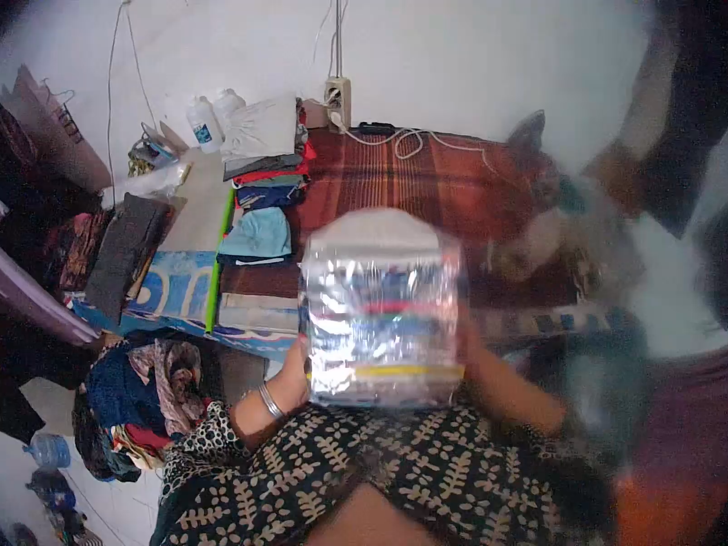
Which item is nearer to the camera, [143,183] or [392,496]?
[392,496]

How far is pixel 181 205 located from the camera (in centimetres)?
69.5

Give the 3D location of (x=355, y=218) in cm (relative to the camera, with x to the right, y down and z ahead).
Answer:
(-0.9, -5.5, 28.3)

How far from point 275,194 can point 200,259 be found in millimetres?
257

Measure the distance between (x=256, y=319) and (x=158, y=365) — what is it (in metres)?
0.483

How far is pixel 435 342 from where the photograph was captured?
0.281 metres

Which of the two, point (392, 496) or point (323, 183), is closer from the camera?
point (392, 496)

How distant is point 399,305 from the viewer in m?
0.274

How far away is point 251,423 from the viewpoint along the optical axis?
0.293 m

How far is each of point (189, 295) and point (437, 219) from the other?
2.072 ft

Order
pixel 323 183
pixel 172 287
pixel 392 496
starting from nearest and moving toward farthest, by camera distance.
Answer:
pixel 392 496
pixel 172 287
pixel 323 183

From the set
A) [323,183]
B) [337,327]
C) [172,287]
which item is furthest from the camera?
[323,183]

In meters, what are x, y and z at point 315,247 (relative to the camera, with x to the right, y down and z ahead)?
(-0.046, -0.025, 0.268)

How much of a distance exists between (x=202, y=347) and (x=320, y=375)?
86.5 cm

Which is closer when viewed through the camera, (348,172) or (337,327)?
(337,327)

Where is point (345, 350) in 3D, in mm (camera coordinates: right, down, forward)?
(-19, 81, 287)

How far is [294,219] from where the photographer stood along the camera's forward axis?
2.165 feet

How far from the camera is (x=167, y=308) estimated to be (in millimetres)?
567

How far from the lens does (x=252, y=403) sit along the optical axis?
0.305 metres

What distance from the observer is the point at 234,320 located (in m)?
0.581

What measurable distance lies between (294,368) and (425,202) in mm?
528

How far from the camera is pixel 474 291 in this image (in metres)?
0.578

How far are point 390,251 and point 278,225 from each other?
0.397 m
